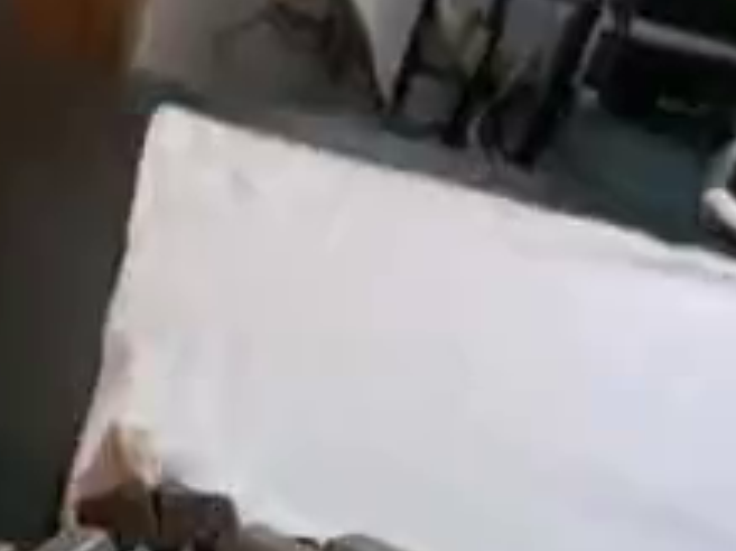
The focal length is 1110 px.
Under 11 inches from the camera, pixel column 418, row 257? no
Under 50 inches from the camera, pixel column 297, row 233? yes
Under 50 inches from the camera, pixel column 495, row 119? no
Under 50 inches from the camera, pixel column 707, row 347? yes
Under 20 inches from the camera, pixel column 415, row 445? yes
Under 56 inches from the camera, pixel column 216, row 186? yes
